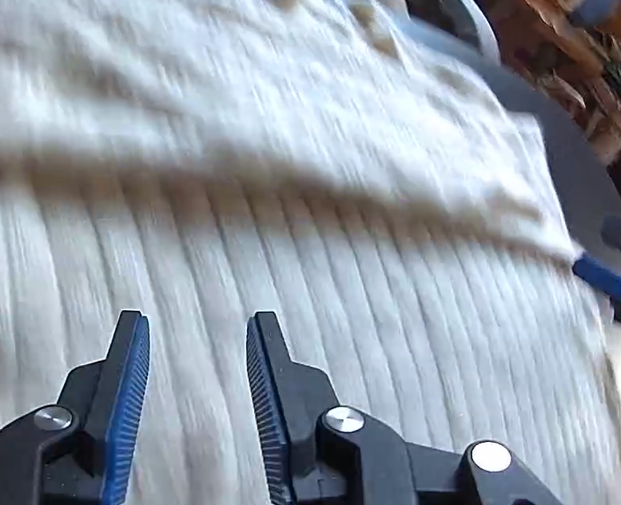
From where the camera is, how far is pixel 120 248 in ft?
0.513

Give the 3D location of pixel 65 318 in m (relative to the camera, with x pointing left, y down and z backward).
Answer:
(0.072, 0.021, -0.134)

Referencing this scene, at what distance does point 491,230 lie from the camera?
1.020ft

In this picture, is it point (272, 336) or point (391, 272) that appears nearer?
point (272, 336)

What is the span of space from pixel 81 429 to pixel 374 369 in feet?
0.481

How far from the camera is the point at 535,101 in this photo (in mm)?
598

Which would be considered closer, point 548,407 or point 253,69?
point 253,69

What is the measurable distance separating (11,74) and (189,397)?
12.9 centimetres

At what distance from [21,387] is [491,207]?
28.6 centimetres

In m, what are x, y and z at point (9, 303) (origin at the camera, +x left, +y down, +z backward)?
(0.085, 0.017, -0.122)

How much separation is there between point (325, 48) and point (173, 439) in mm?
248

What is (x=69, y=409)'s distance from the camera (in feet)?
0.254

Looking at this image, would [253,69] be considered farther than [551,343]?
No

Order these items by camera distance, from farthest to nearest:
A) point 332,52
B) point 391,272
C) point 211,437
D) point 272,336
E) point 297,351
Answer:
point 332,52, point 391,272, point 297,351, point 211,437, point 272,336

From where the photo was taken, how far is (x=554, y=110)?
643mm

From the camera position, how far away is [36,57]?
0.499 feet

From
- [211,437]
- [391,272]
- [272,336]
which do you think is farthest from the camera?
[391,272]

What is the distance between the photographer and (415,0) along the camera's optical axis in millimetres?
811

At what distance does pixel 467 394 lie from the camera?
0.773 feet

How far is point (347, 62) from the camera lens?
302 millimetres

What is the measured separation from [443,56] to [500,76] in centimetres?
13.7

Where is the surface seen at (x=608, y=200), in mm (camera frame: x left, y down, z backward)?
(-430, -57, -604)

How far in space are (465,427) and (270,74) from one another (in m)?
0.198
